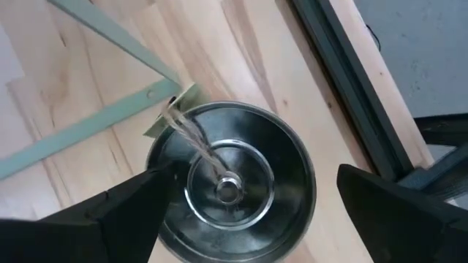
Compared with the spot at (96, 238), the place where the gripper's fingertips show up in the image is higher.
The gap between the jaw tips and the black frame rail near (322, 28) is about 123 mm.
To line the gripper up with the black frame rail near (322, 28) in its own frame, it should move 52 mm to the right and 66 mm up.
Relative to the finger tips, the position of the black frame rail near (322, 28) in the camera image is higher.
